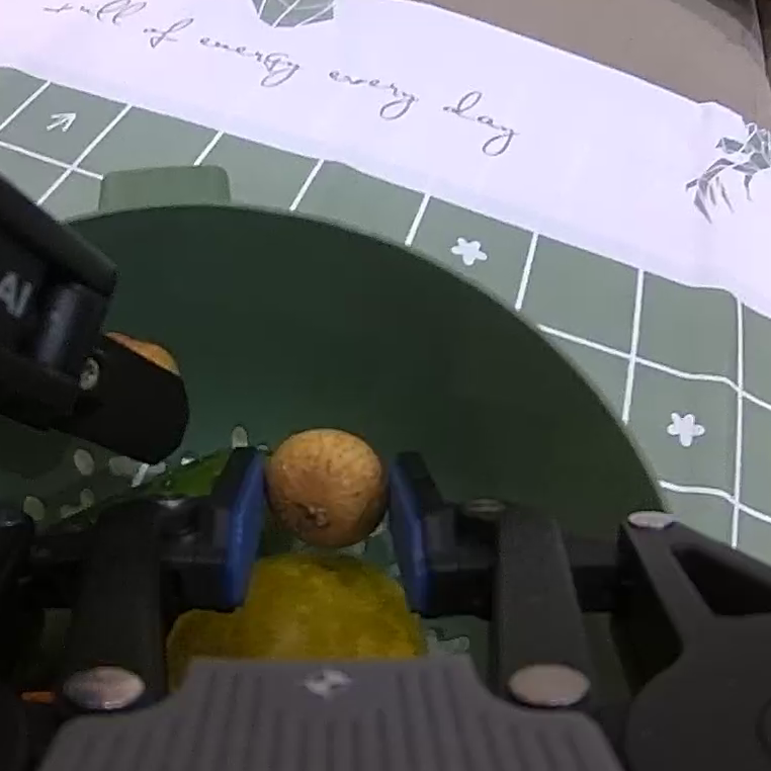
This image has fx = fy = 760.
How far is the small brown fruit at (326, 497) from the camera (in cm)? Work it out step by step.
True size: about 2.2 cm
Endpoints: (326, 429), (326, 546)
Size in the image = 546 - 429 = 117 px
Depth = focal length * true size / size in the image = 760 * 2.2 / 117 = 14.3 cm
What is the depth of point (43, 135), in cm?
31.4
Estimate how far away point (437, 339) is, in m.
0.182
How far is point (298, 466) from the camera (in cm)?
13.5
